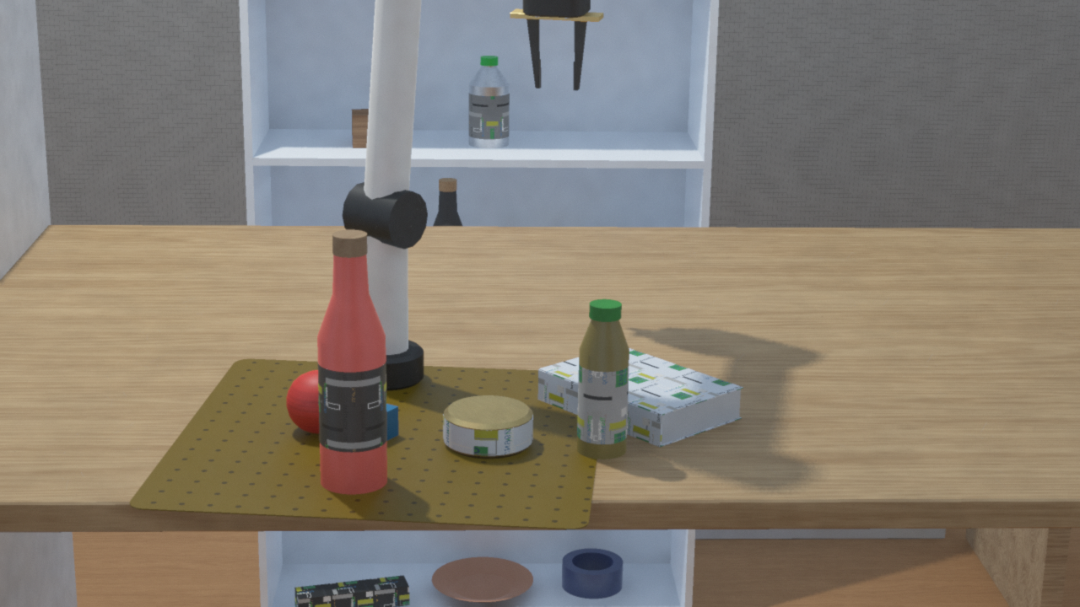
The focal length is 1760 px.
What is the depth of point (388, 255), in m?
1.793
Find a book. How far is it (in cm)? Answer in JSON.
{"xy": [654, 398], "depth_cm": 171.7}
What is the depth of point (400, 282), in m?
1.808
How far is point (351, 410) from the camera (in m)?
1.542
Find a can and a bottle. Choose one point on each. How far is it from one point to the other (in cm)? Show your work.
Can: pixel (488, 427), depth ≈ 163.8 cm
Bottle: pixel (603, 384), depth ≈ 163.1 cm
Difference across the image ≈ 11.4 cm
Depth difference = 163.8 − 163.1 = 0.7 cm
Distance = √(difference across the image² + depth difference²) = √(11.4² + 0.7²) = 11.4 cm
